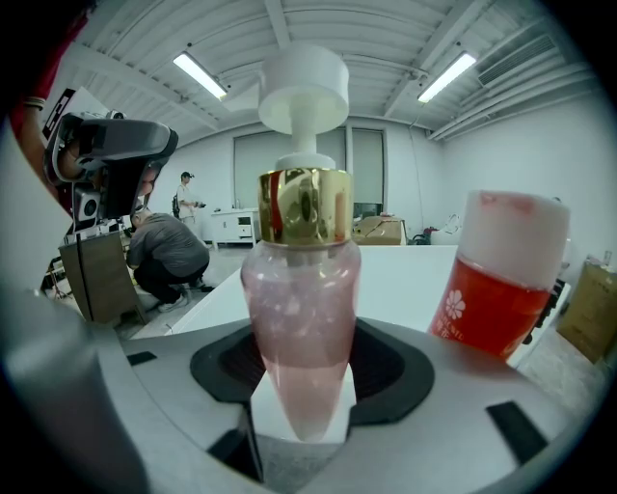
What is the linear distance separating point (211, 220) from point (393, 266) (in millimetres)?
3409

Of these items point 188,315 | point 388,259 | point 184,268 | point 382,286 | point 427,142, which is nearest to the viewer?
point 188,315

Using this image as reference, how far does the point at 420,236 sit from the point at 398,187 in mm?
1232

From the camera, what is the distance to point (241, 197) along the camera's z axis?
10.694 ft

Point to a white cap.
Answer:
(514, 234)

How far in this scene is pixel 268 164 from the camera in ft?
9.964

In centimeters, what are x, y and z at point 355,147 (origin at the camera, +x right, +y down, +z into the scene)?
(101.9, -223.1, 284.8)

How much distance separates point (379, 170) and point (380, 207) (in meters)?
0.883

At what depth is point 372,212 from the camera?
10.653ft

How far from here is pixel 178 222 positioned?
3.278 ft

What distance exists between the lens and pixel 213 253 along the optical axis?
2.799 meters

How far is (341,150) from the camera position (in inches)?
113.73

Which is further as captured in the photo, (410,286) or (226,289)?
(410,286)

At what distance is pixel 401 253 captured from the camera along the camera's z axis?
733mm

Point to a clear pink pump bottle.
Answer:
(299, 317)

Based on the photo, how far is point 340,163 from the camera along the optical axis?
2966 millimetres

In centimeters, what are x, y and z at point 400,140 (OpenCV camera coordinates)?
(204.8, -239.1, 255.8)

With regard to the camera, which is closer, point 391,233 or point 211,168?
point 391,233

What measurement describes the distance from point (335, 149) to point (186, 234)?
3221mm
